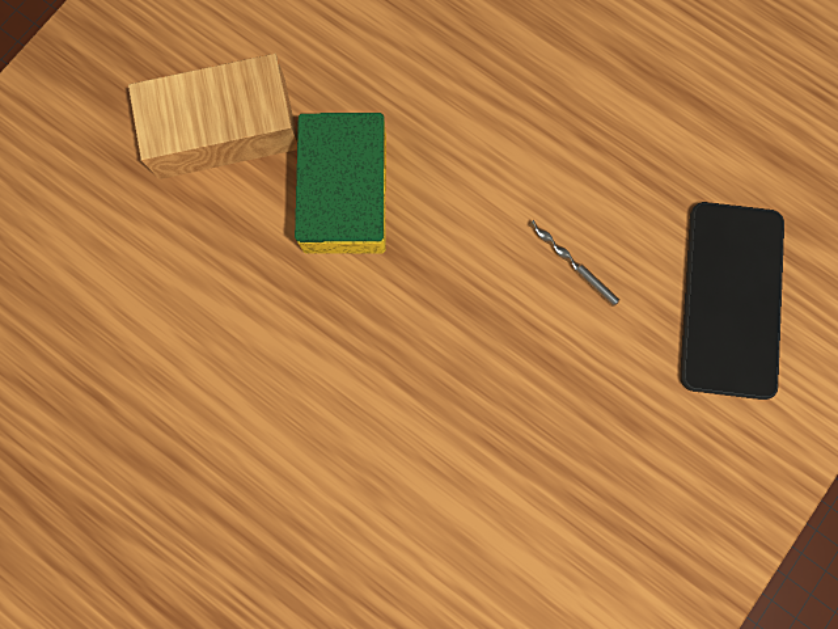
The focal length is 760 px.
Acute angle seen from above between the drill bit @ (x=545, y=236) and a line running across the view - 45 deg
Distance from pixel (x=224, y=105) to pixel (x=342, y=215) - 12.6 cm
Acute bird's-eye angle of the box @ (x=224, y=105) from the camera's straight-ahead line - 78 deg
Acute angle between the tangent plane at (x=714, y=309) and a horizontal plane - 0 deg
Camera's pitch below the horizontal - 80 deg
